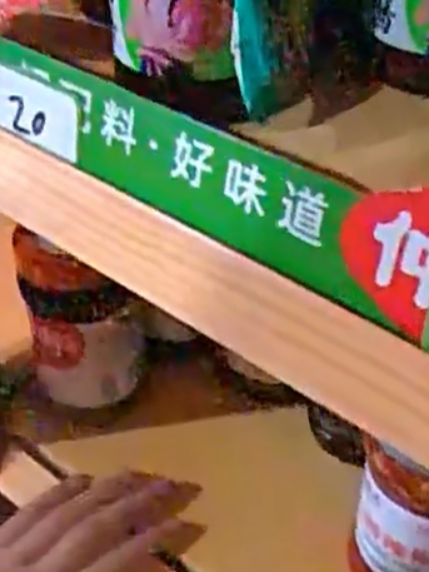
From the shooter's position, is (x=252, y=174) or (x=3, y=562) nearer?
(x=252, y=174)

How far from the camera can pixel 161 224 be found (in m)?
0.307

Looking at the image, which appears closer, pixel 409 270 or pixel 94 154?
pixel 409 270

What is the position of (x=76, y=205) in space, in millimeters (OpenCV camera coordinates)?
(-50, -29, 327)

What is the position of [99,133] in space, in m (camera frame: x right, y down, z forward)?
(-0.040, -0.053, 0.316)

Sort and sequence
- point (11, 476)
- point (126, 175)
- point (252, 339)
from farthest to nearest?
1. point (11, 476)
2. point (126, 175)
3. point (252, 339)

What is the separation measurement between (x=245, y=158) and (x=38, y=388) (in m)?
0.273

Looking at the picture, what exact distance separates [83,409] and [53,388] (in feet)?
0.073

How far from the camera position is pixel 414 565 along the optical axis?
39.7 cm

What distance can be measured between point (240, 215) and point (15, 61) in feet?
0.379

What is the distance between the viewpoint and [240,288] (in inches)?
11.31

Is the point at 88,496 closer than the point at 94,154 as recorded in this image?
No

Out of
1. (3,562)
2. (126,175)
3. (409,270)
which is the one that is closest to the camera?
(409,270)

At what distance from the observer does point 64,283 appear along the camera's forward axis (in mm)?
463

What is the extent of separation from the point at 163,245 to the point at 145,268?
0.033 ft

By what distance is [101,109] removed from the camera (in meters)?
0.312

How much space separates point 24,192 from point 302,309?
127 mm

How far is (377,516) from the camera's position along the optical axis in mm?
398

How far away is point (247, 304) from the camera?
285mm

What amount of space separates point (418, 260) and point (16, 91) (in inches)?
6.73

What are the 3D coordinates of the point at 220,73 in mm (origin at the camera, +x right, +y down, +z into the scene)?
(2, -74, 315)

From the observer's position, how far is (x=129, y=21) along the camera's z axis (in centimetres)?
31.1

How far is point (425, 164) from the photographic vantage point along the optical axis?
33.3 centimetres
